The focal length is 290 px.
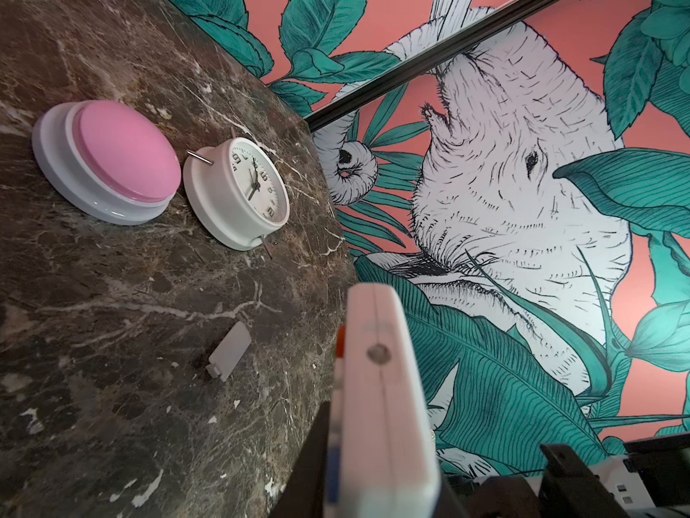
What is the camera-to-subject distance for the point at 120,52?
11.03 inches

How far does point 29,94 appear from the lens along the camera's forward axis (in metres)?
0.202

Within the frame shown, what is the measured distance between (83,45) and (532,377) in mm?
892

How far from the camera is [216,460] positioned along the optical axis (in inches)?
9.57

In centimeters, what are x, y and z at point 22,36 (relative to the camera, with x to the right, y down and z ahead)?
(-22.0, -14.3, 20.9)

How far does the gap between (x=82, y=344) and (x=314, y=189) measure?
1.627 ft

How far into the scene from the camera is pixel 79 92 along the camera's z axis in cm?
23.3

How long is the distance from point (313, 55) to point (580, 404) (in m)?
0.929

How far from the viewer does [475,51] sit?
0.673 m

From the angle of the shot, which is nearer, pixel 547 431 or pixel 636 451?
pixel 636 451

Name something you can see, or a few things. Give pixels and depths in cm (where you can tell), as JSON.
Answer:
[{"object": "white remote control", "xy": [384, 404]}, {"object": "small white cover plate", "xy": [230, 352], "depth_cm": 28.0}]

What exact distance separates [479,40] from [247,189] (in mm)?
687

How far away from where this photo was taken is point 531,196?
64.6cm

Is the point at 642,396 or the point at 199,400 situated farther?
the point at 642,396

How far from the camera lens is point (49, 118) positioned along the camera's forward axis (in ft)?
0.646

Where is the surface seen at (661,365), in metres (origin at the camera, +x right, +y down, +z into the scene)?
(0.679, 0.212, 0.584)

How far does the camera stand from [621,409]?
61.5 centimetres

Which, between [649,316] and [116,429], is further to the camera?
[649,316]
